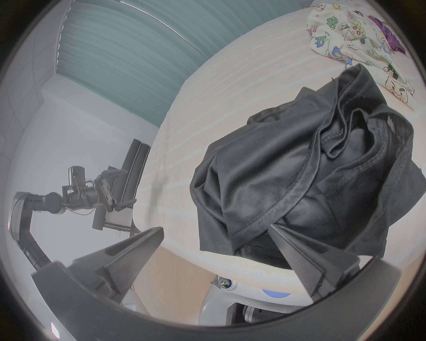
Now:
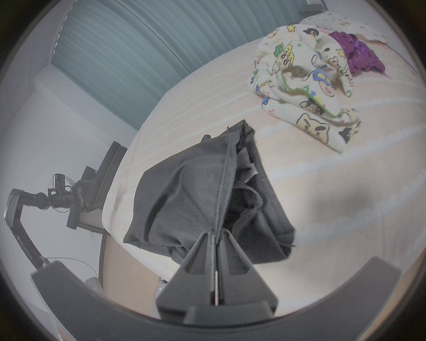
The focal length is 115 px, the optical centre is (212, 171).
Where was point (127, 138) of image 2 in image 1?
[148, 135]
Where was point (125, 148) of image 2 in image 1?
[146, 145]
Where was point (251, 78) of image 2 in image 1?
[316, 43]
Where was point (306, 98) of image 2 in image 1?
moved
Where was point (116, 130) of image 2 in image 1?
[135, 127]
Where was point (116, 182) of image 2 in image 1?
[148, 174]
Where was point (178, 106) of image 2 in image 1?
[217, 80]
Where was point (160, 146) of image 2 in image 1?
[212, 118]
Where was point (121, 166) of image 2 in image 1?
[150, 157]
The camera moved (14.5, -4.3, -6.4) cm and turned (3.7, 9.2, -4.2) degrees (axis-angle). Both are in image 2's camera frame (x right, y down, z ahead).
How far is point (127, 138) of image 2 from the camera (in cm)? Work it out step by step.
Match in image 1: (148, 135)
Lens distortion: too large to triangulate
Estimated depth ~ 188.8 cm
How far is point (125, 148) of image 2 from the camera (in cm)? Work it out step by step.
Match in image 1: (146, 145)
Lens distortion: too large to triangulate
Estimated depth ~ 182.9 cm
